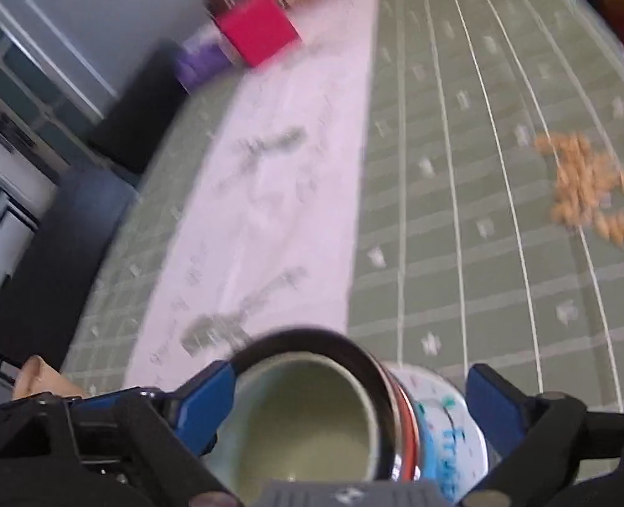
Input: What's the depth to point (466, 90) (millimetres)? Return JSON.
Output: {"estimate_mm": 481}
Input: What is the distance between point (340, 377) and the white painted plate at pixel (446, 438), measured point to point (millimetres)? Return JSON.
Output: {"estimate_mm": 95}
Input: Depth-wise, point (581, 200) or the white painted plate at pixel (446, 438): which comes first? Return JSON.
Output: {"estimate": "white painted plate at pixel (446, 438)"}
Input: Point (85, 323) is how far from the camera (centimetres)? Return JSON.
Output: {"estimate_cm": 65.1}
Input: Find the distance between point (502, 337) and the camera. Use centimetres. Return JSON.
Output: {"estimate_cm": 29.4}
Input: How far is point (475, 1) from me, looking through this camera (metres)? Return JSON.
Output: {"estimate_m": 0.607}
